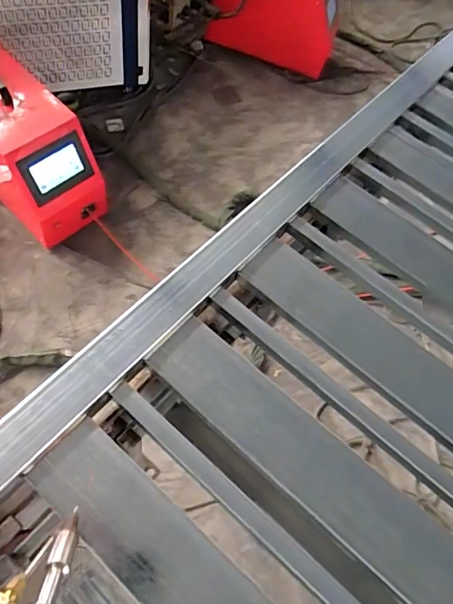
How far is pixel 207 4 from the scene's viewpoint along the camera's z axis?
2.008m

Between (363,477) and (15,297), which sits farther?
(15,297)

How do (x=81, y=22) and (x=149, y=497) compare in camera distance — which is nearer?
(x=149, y=497)

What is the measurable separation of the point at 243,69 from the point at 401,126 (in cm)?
161.4

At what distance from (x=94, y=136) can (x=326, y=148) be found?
54.11 inches

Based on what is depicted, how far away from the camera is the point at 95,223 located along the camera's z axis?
63.91 inches

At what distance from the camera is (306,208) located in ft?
2.226

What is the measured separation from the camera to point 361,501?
489mm

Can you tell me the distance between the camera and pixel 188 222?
1710 mm

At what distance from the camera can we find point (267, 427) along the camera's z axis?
516 mm

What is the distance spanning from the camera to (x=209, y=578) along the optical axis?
439 millimetres

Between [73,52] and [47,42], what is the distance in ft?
0.316

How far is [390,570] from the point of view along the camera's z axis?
0.466 m

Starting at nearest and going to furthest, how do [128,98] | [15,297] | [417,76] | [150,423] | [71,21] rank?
[150,423], [417,76], [15,297], [71,21], [128,98]

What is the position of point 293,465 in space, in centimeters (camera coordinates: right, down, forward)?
(6.6, 16.4, 50.0)

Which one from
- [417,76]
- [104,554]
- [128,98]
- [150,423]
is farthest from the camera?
[128,98]

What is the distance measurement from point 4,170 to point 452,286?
5.008 ft

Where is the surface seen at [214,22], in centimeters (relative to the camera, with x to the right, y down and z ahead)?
(-5.8, -124.5, 207.6)

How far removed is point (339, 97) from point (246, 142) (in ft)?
1.701

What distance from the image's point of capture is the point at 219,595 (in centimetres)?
43.5

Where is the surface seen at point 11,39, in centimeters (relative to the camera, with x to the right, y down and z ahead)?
(-74.6, -91.3, 158.4)

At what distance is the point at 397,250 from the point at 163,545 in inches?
18.76

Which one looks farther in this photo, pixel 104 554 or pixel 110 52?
pixel 110 52
